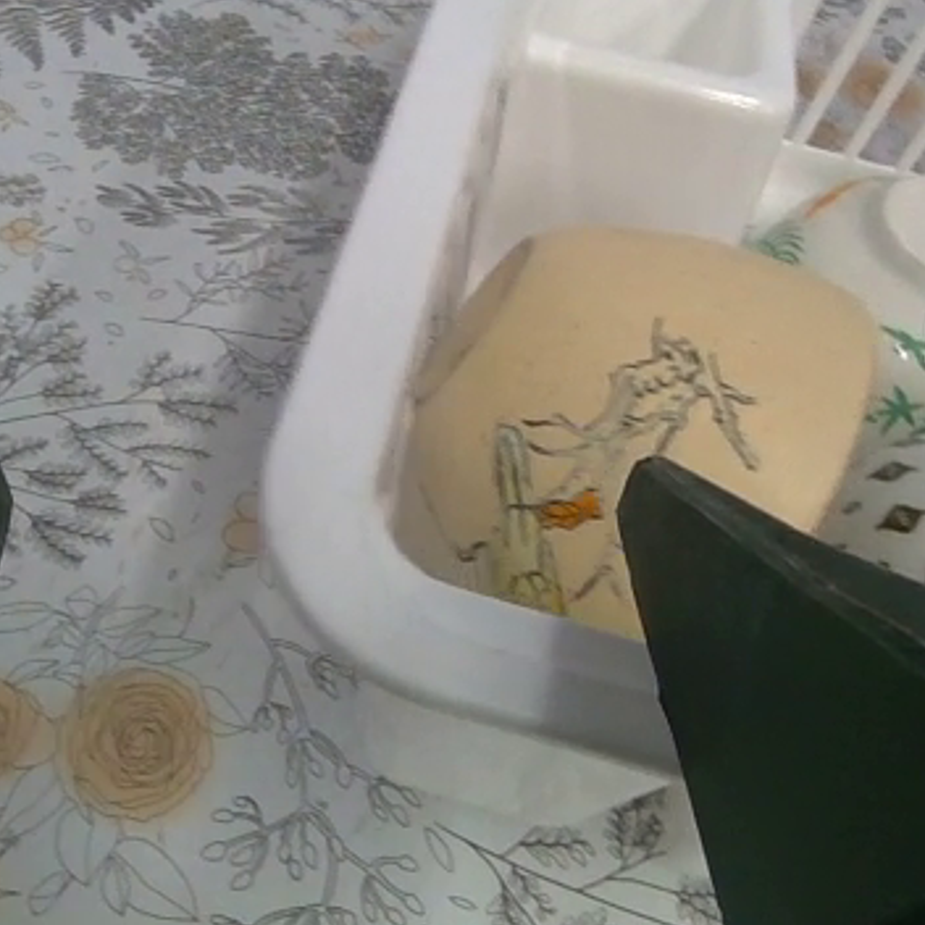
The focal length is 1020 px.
Q: Current distance from fingertips to the orange-yellow bowl at x=647, y=408?
A: The orange-yellow bowl at x=647, y=408 is 76 mm away.
